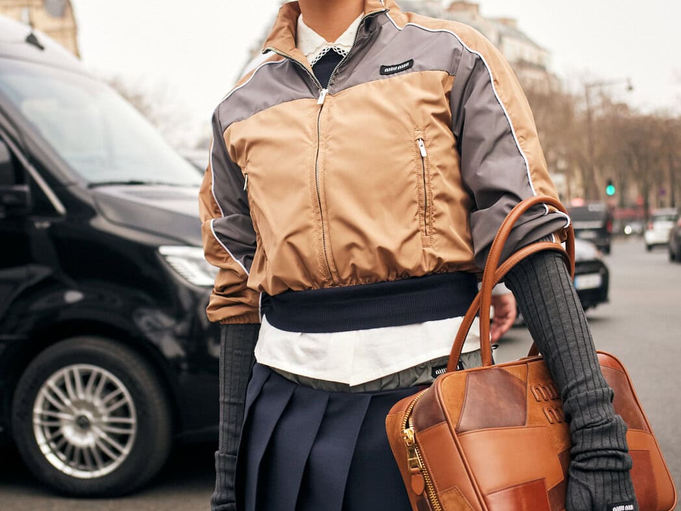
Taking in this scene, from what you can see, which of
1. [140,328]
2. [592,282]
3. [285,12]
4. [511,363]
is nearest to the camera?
[511,363]

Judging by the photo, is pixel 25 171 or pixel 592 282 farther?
pixel 592 282

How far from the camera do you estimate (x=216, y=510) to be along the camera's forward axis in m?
2.10

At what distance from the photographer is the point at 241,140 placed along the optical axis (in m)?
1.97

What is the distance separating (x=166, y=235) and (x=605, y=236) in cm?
2721

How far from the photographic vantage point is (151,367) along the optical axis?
553cm

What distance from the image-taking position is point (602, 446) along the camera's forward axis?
1.69 m

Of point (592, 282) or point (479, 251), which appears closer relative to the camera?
point (479, 251)

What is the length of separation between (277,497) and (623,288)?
63.7 feet

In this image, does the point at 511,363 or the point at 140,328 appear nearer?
the point at 511,363

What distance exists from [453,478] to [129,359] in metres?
4.03

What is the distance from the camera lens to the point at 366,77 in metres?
1.87

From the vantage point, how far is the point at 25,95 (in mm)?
5978

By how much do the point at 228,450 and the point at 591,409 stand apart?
0.70 m

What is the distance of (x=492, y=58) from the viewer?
1.88 m

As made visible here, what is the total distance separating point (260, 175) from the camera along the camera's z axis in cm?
192

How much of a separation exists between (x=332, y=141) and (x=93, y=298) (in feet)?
12.7

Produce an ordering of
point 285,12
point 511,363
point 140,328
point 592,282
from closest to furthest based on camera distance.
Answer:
point 511,363, point 285,12, point 140,328, point 592,282

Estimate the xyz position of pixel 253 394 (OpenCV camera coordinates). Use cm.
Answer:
(-15, 24, 202)

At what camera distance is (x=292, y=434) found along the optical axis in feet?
6.25

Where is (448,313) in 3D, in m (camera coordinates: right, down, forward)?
(0.17, 0.09, 1.85)

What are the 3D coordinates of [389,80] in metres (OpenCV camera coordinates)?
(0.08, -0.28, 1.85)

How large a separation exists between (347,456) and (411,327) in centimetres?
22
